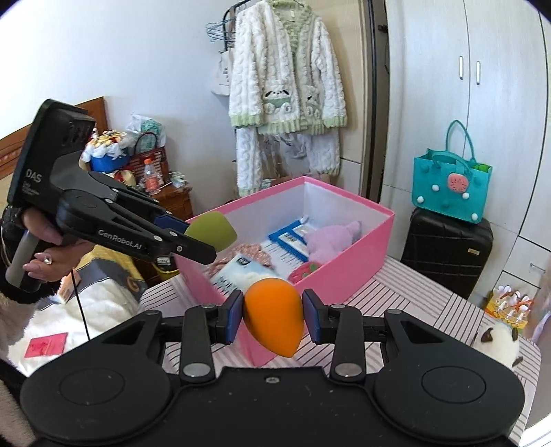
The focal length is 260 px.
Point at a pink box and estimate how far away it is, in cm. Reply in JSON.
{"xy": [259, 215], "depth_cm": 44.3}
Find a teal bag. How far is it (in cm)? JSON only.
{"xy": [450, 185], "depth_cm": 69.3}
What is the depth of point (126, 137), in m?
1.02
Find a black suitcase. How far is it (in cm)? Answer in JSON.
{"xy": [446, 249], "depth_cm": 76.3}
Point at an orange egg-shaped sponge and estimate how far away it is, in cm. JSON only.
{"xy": [272, 306], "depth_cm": 14.1}
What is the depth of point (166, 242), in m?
0.18
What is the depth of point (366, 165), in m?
1.24
